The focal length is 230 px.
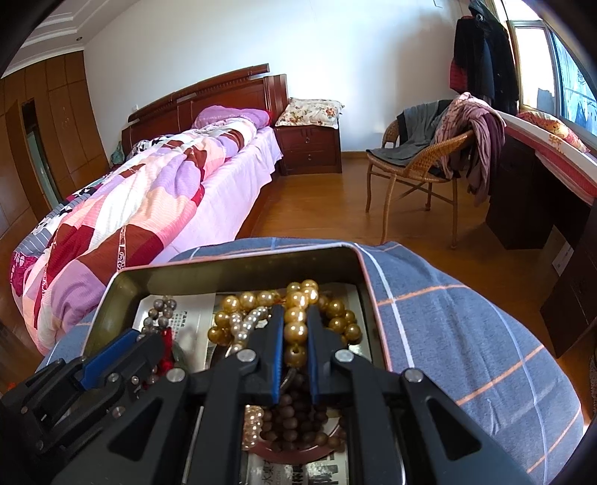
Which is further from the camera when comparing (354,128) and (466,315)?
(354,128)

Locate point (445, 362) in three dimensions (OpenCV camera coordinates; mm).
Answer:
(100, 70, 111)

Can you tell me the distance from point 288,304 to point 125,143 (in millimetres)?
3013

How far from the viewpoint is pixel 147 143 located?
160.3 cm

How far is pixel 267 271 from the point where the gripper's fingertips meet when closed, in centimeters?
4.2

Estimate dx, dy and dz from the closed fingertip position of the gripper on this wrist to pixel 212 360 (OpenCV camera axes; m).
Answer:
(-0.056, 0.037, 0.010)

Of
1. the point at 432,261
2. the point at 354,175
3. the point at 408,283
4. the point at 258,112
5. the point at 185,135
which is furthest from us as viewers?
the point at 354,175

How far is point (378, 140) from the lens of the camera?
1906 millimetres

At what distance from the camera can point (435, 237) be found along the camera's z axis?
1.071 m

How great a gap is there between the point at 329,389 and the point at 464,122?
0.931 m

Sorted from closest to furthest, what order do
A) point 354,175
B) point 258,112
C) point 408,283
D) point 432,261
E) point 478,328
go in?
1. point 478,328
2. point 408,283
3. point 432,261
4. point 258,112
5. point 354,175

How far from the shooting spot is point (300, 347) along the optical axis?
10.2 cm

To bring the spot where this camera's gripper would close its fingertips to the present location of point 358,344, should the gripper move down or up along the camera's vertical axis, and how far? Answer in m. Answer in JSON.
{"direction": "down", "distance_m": 0.019}

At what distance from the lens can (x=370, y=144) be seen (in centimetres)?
194.7

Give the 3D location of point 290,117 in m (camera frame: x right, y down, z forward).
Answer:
(-0.005, -1.096, 1.595)

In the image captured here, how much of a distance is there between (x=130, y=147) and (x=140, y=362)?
9.593 ft

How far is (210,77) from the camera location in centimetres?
162.2

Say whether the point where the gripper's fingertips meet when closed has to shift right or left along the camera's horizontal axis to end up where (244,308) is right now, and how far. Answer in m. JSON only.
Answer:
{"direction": "left", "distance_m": 0.031}

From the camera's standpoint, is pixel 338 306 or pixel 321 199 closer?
pixel 338 306

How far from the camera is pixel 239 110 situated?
5.046 feet

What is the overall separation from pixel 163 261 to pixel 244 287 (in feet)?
1.643

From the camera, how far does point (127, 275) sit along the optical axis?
158 millimetres

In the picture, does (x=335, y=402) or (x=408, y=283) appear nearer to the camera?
(x=335, y=402)

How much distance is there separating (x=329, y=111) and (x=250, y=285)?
1825 millimetres

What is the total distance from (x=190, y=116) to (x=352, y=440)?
241.4cm

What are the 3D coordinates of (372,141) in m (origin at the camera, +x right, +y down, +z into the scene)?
(0.783, -1.096, 1.921)

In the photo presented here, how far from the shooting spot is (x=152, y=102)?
1.763 metres
